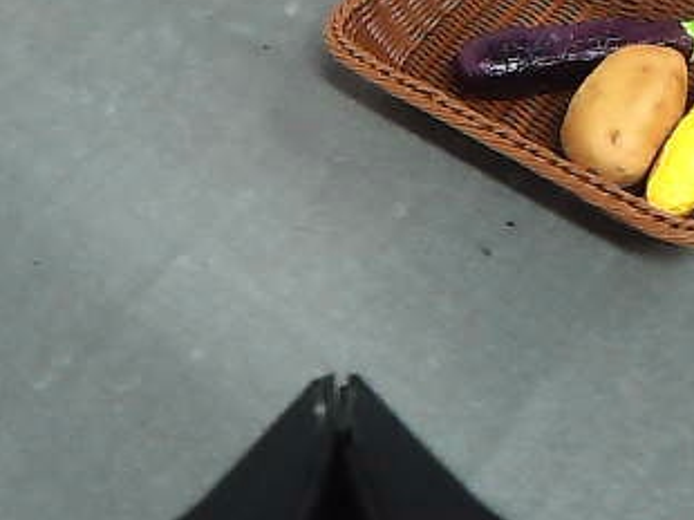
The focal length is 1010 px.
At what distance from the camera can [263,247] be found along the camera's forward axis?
645 millimetres

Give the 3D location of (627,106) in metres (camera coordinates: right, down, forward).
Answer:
(0.158, -0.086, 0.570)

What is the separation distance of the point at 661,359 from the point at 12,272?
1.345 ft

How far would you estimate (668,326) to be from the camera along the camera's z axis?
0.570 meters

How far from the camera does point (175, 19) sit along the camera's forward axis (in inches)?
30.41

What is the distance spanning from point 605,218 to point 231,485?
53.9cm

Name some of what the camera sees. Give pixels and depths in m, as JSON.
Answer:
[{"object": "eggplant", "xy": [569, 52], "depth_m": 0.626}, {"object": "basket", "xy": [410, 3], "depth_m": 0.683}]

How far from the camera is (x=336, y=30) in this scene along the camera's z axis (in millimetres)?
645

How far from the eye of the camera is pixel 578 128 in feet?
1.900

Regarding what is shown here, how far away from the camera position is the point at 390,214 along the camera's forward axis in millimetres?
640

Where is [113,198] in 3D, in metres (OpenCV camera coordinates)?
(-0.160, -0.042, 0.690)

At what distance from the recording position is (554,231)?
0.612 metres

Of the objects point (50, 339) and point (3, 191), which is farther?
point (3, 191)

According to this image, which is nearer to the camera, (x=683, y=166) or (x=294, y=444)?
(x=294, y=444)

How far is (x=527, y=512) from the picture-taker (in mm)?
530

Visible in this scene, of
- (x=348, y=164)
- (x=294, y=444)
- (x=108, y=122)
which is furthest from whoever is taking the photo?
(x=108, y=122)

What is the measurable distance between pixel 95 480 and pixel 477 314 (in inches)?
9.33

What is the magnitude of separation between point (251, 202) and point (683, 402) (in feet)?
0.956
